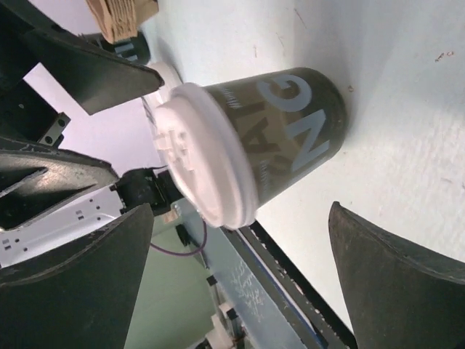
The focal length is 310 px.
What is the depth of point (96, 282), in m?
0.090
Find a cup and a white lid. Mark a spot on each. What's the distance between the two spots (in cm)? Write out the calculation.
Cup: at (252, 130), depth ≈ 15.7 cm
White lid: at (196, 138), depth ≈ 15.1 cm
Difference in the image plane ≈ 2.7 cm
Depth difference = 15.7 - 15.1 = 0.6 cm
Straight-line distance = √(difference in the image plane² + depth difference²) = √(2.7² + 0.6²) = 2.8 cm
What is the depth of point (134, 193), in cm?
53.9
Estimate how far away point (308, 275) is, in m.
0.357
